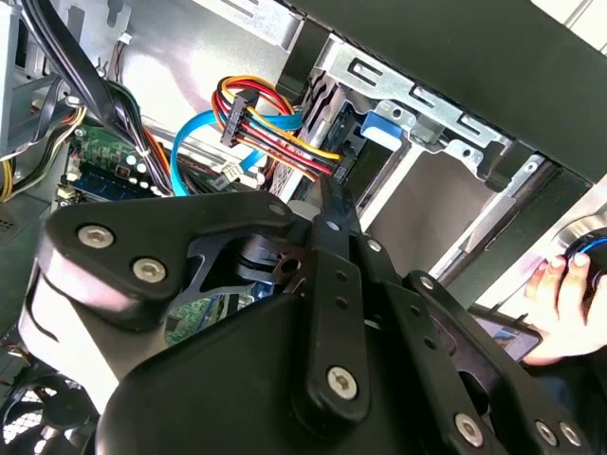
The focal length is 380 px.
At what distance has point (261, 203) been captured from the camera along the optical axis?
0.366 ft

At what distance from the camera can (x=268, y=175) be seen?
0.253 m

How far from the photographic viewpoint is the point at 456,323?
0.343 feet

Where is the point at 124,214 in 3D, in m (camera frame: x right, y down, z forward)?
(-0.038, -0.002, 0.080)

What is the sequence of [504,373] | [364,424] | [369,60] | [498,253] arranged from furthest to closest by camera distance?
[498,253], [369,60], [504,373], [364,424]

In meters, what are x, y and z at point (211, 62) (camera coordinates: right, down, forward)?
(-0.069, -0.124, 0.283)

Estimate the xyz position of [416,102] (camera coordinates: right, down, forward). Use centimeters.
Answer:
(4.1, -4.4, 13.5)

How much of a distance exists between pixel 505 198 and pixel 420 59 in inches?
2.88

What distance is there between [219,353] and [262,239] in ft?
0.152

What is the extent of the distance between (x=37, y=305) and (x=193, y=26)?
0.835 feet

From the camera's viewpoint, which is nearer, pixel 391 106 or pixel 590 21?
pixel 391 106

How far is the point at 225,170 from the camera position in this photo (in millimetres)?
275

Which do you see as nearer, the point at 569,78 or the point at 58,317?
the point at 58,317

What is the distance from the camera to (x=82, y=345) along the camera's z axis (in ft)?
0.218

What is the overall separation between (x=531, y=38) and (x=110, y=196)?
286mm

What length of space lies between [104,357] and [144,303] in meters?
0.011

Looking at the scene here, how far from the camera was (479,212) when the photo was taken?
6.75 inches

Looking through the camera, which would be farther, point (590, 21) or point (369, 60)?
point (590, 21)

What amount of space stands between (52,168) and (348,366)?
34.0cm

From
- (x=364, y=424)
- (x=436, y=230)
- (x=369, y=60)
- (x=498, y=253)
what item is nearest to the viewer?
(x=364, y=424)

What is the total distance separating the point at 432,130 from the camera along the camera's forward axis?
15.7 cm

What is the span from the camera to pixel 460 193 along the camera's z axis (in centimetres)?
21.2

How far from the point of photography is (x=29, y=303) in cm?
7.5
